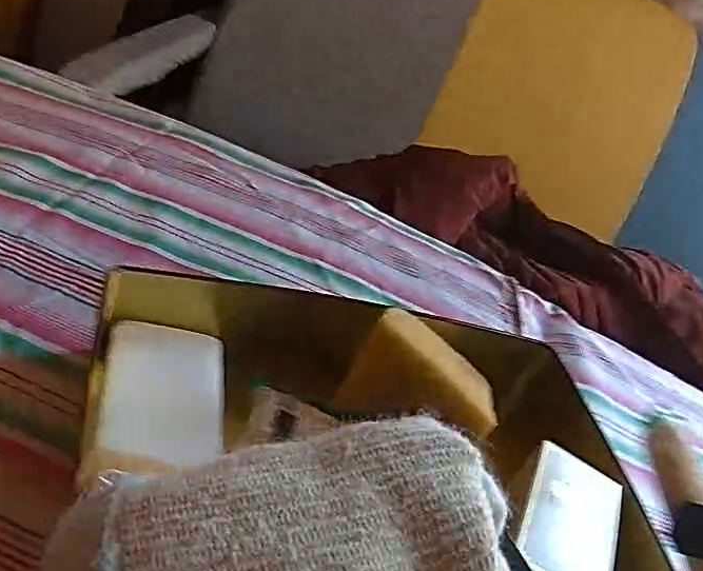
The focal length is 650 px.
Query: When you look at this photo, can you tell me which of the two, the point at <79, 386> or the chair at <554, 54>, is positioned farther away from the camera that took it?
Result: the chair at <554, 54>
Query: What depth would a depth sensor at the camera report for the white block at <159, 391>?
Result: 0.291 metres
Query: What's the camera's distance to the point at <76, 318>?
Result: 0.336 metres
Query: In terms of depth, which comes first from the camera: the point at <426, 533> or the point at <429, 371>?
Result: the point at <426, 533>
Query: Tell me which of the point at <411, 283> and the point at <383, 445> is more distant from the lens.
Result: the point at <411, 283>
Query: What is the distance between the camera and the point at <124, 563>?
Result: 0.077 metres
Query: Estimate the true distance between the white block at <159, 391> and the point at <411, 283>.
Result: 0.258 metres
